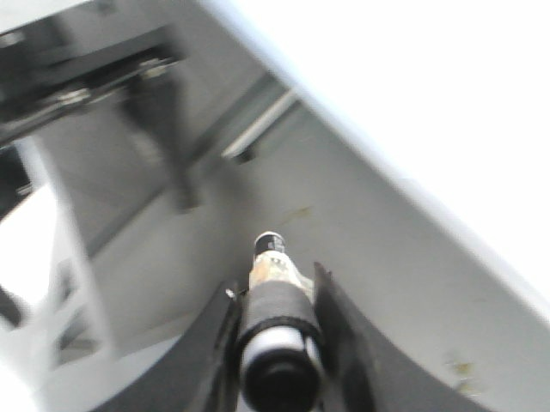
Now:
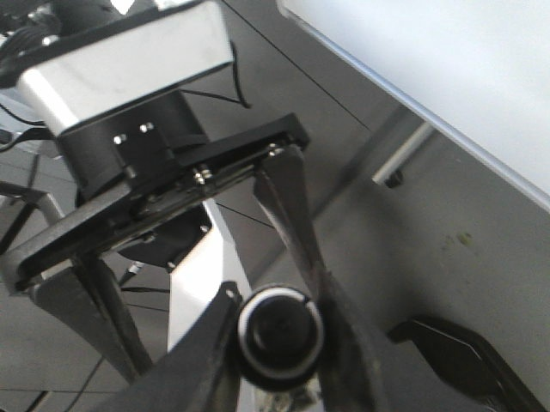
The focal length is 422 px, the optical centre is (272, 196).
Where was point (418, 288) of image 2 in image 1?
hidden
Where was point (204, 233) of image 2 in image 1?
[22, 189]
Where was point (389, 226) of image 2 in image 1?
[237, 200]
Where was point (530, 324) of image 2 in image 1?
[353, 289]
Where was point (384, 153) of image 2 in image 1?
[236, 127]
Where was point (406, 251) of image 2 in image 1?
[251, 225]
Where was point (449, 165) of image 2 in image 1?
[295, 144]
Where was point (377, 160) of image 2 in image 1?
[229, 135]
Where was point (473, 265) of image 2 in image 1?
[309, 238]
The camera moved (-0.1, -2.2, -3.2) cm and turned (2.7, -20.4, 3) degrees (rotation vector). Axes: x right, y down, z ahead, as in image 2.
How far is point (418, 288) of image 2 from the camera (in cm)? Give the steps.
Same point in image 1: hidden, so can't triangulate
Estimated depth ≈ 108.0 cm
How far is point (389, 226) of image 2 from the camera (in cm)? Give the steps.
Same point in image 1: (237, 200)
Lens distortion: small
Without the rotation = (237, 200) rotated by (-2.7, 20.4, -3) degrees = (391, 218)
Parallax in y = 218 - 226 = -8 px, too small to triangulate
Estimated depth ≈ 118.8 cm
